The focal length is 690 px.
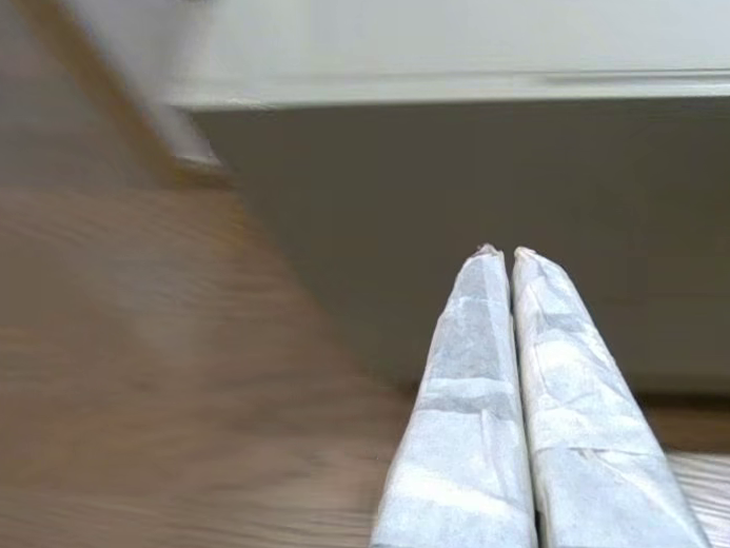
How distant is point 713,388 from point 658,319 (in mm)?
224

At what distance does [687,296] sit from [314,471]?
22.46 inches

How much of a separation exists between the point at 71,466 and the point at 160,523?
17.8cm

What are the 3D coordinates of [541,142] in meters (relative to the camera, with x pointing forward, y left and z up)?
(0.428, -0.113, 0.083)

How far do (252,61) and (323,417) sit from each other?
2.031 ft

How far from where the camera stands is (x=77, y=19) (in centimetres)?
96.1

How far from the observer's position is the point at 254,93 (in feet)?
1.47

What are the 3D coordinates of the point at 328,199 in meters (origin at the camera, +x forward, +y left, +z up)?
(0.520, 0.025, 0.054)

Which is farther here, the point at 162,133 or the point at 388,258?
the point at 162,133

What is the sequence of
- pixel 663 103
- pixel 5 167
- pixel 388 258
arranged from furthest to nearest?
pixel 5 167, pixel 388 258, pixel 663 103

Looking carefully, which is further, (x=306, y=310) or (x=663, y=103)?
(x=306, y=310)

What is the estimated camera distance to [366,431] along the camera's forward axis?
3.124 feet

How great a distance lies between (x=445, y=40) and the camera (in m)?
0.43

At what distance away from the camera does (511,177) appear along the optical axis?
1.519 feet

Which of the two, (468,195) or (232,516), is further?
(232,516)

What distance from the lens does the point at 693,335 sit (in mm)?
640

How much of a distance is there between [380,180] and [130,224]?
855 millimetres

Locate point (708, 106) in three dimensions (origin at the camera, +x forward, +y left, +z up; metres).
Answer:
(0.378, -0.199, 0.097)

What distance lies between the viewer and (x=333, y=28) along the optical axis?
0.46m

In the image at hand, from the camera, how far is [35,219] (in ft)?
4.26

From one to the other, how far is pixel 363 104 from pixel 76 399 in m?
0.85

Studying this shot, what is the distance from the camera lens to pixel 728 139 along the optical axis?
396mm

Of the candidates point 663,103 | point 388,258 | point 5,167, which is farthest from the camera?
point 5,167
